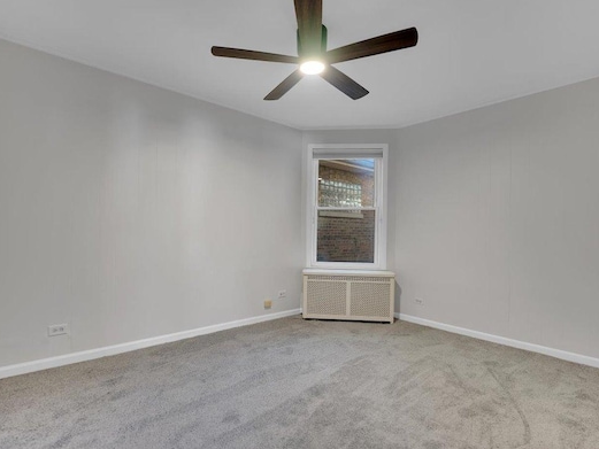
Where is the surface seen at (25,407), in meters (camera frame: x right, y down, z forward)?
(-1.69, 1.13, 2.04)

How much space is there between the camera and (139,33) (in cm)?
240

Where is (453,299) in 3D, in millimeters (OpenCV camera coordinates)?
(1747, 852, 3892)

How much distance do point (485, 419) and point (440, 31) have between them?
2.51 m

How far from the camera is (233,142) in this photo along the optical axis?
12.6 ft

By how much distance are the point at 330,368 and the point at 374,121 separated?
9.76 feet

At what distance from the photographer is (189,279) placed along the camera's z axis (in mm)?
3437

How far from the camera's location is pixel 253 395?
2.27 meters

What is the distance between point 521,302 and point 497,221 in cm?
83

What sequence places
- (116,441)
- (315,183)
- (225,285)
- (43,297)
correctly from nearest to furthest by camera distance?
(116,441) → (43,297) → (225,285) → (315,183)

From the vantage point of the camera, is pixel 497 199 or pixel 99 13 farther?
pixel 497 199

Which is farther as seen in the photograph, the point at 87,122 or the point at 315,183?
the point at 315,183

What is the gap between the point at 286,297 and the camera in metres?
4.35

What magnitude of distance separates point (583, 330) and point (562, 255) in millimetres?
653

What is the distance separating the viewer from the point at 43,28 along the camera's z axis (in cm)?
234

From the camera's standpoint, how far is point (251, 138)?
4021 millimetres

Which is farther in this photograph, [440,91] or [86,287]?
[440,91]

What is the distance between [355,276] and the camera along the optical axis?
13.6 feet

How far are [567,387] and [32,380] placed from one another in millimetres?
3876

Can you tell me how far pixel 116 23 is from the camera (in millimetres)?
2282

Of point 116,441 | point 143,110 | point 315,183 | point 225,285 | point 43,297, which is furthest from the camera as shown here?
point 315,183

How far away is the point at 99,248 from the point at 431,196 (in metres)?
3.59

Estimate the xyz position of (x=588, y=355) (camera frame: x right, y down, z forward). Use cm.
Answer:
(247, 112, 296)
